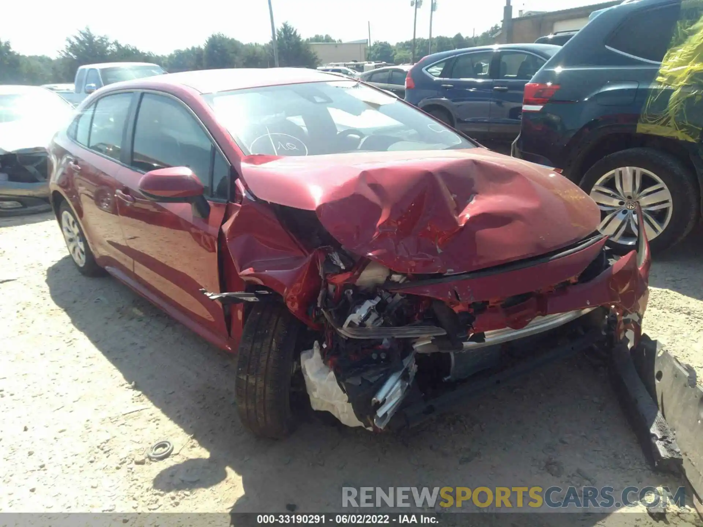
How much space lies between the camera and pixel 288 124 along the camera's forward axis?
9.75 ft

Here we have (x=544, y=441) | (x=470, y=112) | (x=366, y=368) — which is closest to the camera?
(x=366, y=368)

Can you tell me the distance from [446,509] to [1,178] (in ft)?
22.6

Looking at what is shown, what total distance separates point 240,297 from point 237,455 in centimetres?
81

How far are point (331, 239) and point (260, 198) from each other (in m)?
0.36

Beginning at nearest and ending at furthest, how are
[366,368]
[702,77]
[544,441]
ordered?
[366,368] < [544,441] < [702,77]

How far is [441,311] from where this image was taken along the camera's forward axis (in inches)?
77.8

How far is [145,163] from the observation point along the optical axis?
321 cm

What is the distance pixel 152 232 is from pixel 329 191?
4.85 ft

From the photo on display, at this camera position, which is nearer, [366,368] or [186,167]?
[366,368]

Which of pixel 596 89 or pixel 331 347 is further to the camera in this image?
pixel 596 89

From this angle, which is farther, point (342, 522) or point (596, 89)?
point (596, 89)

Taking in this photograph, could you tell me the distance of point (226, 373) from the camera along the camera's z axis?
10.2ft

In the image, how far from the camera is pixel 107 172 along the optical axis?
3.51 metres

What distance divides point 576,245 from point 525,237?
28cm

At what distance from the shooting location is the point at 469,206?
6.73 ft

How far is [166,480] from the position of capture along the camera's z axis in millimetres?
2359

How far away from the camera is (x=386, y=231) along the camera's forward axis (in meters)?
1.94

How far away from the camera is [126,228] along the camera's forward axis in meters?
3.38

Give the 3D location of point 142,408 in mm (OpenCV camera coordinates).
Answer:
(-1157, 806, 2871)

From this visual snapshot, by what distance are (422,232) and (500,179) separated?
1.68 ft

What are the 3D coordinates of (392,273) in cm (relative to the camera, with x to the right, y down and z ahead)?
(16, 4, 206)

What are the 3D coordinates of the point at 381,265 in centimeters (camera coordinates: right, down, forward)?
(12, 1, 206)
